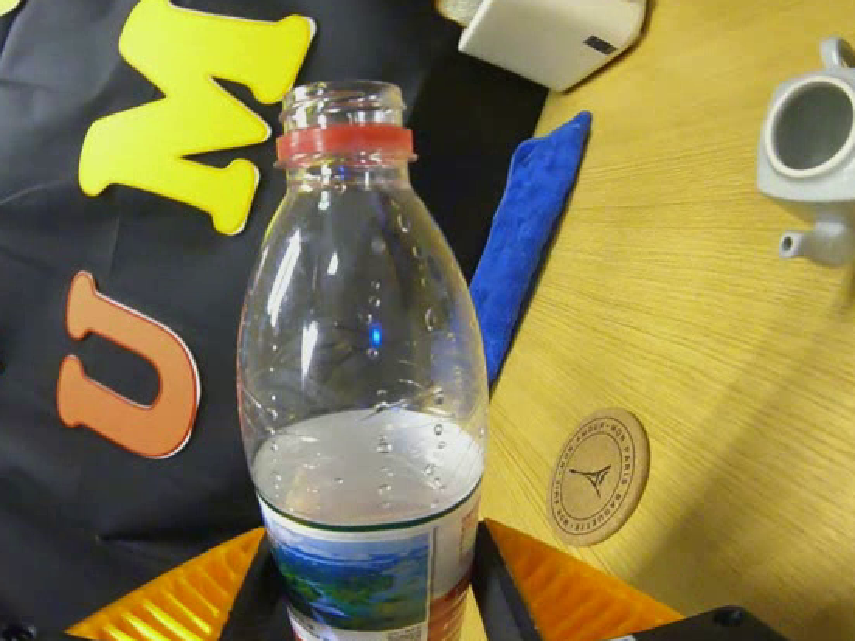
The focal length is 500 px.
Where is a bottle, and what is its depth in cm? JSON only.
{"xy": [363, 399], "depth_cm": 9.9}
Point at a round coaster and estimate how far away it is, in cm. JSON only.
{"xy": [605, 453], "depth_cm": 26.8}
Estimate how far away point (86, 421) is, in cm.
72.9
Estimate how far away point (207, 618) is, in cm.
8.9
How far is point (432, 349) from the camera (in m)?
0.103
